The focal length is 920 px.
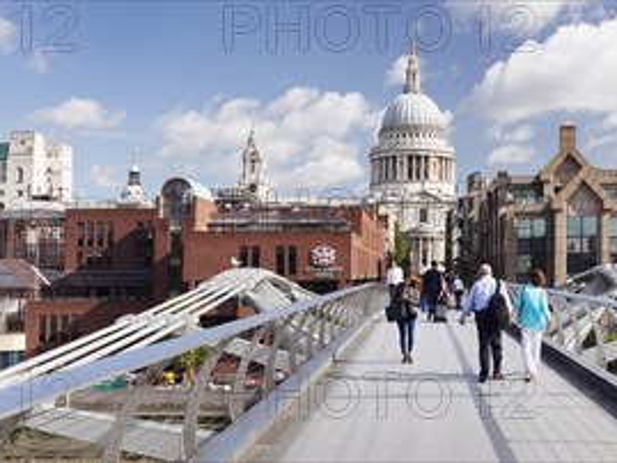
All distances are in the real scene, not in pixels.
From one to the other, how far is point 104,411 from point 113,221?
65608mm

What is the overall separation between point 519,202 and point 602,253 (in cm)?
557

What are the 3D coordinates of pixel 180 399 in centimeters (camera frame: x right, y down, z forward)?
(-72, 97, 544)

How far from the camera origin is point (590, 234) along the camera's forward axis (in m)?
48.9

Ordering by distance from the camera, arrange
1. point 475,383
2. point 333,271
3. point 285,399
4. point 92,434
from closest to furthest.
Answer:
point 92,434 → point 285,399 → point 475,383 → point 333,271

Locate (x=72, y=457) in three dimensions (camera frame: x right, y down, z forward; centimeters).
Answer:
(-106, 103, 437)

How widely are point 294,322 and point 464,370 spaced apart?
287 cm

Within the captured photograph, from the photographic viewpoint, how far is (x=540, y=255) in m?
50.0

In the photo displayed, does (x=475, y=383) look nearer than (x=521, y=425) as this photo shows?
No

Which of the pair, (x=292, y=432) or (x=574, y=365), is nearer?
(x=292, y=432)

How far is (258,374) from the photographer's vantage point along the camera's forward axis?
9018 millimetres

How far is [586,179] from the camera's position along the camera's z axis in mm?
48892

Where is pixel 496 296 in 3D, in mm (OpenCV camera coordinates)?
(1997, 699, 9606)

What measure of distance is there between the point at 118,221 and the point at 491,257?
27.0 metres

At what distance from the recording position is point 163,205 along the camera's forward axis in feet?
225

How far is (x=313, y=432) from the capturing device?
6.71 metres

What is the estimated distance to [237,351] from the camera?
8069mm

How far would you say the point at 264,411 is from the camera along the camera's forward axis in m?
6.70

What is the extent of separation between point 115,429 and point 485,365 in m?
6.26

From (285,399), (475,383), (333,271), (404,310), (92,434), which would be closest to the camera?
(92,434)

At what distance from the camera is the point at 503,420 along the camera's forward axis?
711cm

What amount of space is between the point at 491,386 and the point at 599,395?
1.21m

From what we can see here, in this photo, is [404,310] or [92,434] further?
[404,310]
